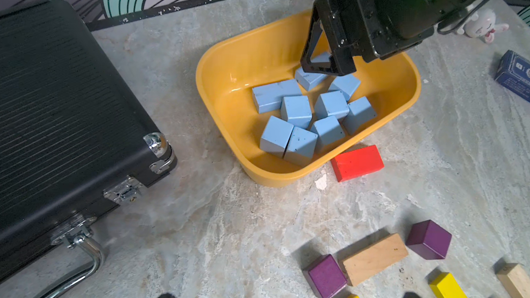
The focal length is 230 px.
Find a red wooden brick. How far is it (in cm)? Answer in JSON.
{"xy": [353, 164], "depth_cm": 28.9}
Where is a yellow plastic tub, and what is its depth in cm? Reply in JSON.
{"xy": [253, 59], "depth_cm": 30.0}
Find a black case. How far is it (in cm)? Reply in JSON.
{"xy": [53, 122], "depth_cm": 20.1}
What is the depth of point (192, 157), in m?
0.28
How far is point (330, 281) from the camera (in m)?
0.23
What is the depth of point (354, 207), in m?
0.29
